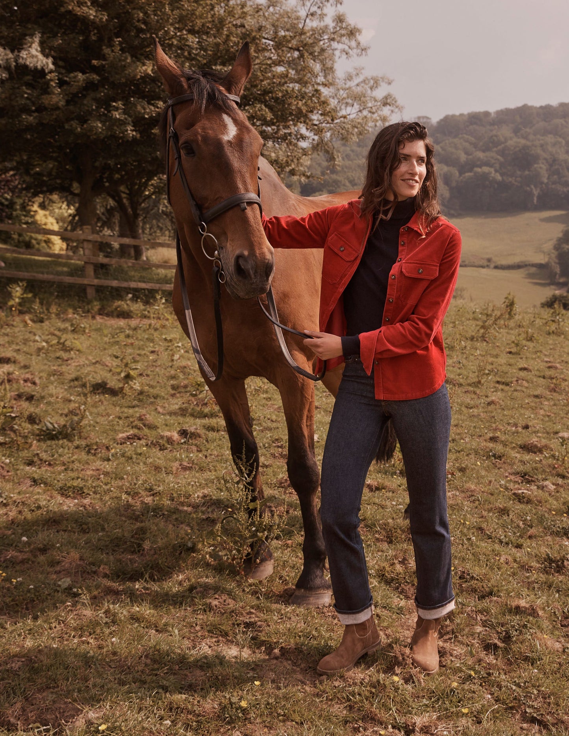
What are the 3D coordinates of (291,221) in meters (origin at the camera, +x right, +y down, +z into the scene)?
(0.03, -0.68, 2.42)

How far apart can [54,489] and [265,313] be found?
242 cm

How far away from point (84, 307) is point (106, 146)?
12.9 ft

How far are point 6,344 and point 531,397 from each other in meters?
6.96

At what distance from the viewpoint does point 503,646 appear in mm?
2408

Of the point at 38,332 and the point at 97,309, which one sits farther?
the point at 97,309

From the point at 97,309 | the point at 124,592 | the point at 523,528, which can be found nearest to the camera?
the point at 124,592

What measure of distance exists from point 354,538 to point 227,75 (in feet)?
7.70

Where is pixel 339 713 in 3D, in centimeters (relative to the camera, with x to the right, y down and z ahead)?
(21, 133, 200)

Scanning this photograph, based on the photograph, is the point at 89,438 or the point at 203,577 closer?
the point at 203,577

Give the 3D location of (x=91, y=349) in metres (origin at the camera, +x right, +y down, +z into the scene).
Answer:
(-2.72, -0.26, 7.34)

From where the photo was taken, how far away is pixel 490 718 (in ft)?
6.57

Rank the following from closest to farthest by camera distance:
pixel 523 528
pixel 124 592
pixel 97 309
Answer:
pixel 124 592 < pixel 523 528 < pixel 97 309

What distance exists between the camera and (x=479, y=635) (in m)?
2.50

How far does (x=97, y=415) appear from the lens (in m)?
5.20

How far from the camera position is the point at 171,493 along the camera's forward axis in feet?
12.6

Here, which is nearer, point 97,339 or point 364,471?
point 364,471

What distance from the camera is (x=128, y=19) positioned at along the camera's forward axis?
1007cm

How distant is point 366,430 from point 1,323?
24.6 feet

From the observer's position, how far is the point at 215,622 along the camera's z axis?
8.25 ft

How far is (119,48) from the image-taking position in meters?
9.87

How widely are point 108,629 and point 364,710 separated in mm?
1210

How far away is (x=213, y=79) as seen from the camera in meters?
2.59
